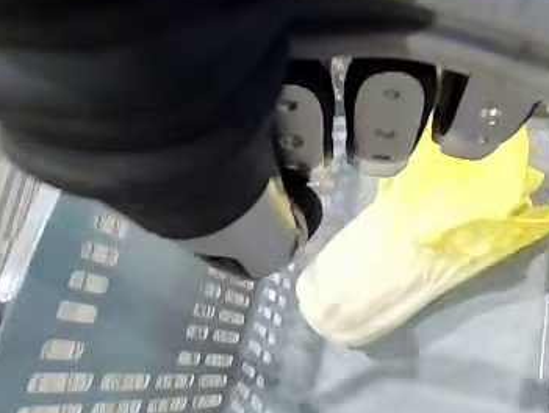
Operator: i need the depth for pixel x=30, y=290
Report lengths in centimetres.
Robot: 22.0 cm from the camera.
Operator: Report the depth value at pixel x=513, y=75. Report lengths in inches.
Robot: Approximately 2.3 in.
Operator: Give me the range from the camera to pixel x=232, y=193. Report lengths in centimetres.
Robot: Maybe 7.6 cm.
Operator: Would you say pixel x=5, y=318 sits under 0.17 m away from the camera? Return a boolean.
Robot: False
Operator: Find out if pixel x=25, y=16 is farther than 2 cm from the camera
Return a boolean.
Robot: True
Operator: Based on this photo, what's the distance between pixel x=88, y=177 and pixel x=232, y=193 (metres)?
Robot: About 0.021 m.
